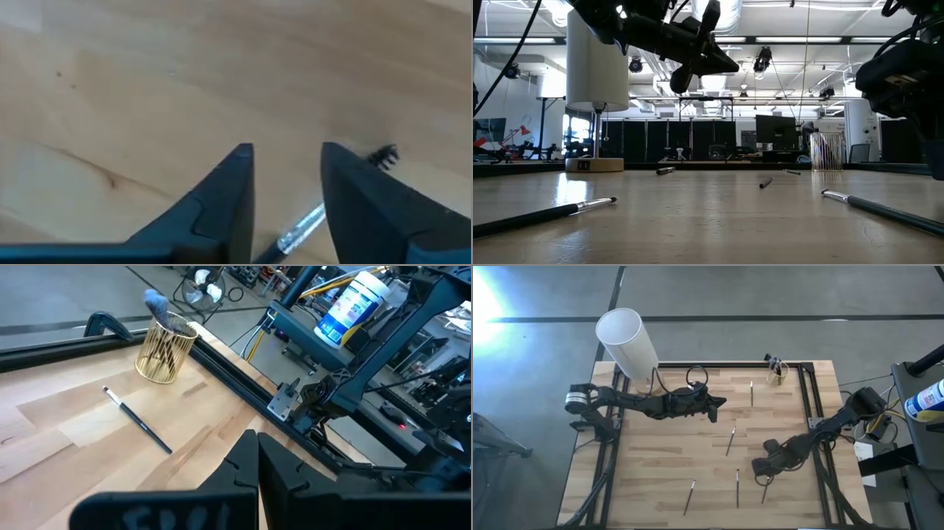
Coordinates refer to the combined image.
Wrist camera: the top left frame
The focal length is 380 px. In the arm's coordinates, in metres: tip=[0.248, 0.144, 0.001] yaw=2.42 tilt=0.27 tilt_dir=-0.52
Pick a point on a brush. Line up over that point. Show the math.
Brush: pixel (290, 237)
Where the gripper would land: (300, 147)
Gap right in the picture ≈ -0.002 m
Gap up in the picture ≈ -0.036 m
Picture right, in the arm's axes = (cos(yaw), sin(yaw)) = (cos(2.42), sin(2.42)) = (-0.751, 0.661)
Picture up, in the arm's axes = (-sin(yaw), cos(yaw)) = (-0.661, -0.751)
Move = gap right × picture right + gap up × picture up = -0.002 × (-0.751, 0.661) + (-0.036) × (-0.661, -0.751) = (0.025, 0.026) m
New position = tip + move = (0.248, 0.144) + (0.025, 0.026) = (0.273, 0.170) m
Distance to move = √(0.025² + 0.026²) = 0.036 m
Already lined up (within 0.02 m)? 0.036 ≥ 0.02, so no
